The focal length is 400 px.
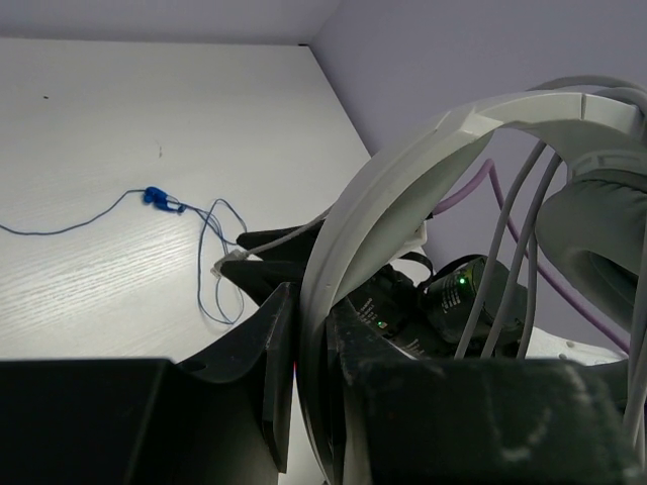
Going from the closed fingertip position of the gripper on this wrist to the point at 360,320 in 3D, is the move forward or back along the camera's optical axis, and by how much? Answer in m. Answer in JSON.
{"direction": "back", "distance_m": 0.045}

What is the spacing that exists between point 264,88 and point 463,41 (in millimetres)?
368

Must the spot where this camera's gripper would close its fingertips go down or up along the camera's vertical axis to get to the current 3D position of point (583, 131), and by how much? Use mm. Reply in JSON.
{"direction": "up", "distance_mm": 54}

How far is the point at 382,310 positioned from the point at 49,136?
45.4cm

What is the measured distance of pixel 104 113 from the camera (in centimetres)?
53.2

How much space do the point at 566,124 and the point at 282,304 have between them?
0.105 metres

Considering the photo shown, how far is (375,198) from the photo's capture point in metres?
0.111

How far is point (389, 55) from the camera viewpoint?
783mm

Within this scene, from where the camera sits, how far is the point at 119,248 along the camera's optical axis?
1.586 feet

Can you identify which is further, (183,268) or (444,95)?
(444,95)

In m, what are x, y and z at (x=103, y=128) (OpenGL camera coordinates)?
(-0.298, 0.159, -0.523)

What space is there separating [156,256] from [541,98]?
486mm

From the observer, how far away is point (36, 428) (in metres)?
0.030

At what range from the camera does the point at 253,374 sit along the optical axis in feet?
0.218

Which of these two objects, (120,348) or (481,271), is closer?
(481,271)

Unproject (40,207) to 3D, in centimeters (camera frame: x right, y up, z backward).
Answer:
(-32.5, 4.6, -44.5)

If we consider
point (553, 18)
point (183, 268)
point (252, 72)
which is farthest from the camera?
point (252, 72)

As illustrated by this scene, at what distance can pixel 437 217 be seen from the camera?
838 millimetres

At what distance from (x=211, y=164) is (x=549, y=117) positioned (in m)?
0.558

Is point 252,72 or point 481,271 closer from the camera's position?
point 481,271

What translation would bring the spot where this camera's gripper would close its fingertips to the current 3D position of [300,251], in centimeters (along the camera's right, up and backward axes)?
(-1.7, 1.4, -20.8)

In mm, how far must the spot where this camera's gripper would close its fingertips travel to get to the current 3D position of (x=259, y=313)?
41

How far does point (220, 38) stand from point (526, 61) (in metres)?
0.531

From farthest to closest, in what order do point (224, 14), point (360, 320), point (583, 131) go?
point (224, 14) → point (583, 131) → point (360, 320)

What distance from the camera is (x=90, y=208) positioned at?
47.8cm

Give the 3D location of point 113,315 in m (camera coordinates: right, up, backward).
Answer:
(-0.245, -0.078, -0.452)

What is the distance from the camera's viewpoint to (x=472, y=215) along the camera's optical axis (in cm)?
78.9
